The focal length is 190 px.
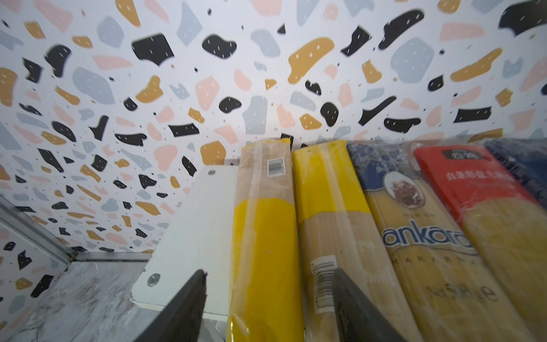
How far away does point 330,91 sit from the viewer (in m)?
0.31

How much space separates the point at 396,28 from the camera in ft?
0.84

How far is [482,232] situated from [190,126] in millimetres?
408

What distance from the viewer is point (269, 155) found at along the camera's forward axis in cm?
27.5

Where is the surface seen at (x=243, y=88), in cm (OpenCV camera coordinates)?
(-4.2, -12.5, 31.2)

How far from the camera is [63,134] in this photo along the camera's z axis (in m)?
0.37

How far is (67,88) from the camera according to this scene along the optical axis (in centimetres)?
32.0

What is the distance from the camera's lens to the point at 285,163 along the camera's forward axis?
0.26m

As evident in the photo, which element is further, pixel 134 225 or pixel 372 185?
pixel 134 225

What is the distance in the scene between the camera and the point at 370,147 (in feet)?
0.93

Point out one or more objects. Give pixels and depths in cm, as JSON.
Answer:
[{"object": "blue-grey pack", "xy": [414, 236], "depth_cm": 17.2}]

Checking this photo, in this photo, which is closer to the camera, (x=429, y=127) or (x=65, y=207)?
(x=429, y=127)

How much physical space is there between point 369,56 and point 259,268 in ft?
0.99

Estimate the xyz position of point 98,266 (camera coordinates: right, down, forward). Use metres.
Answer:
(-0.525, 0.275, 0.586)

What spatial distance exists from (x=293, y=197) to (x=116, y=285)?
2.040 feet

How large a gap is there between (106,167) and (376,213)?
1.706ft

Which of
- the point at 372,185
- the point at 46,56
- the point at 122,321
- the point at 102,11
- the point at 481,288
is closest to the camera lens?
the point at 481,288

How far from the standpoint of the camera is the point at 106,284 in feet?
1.79
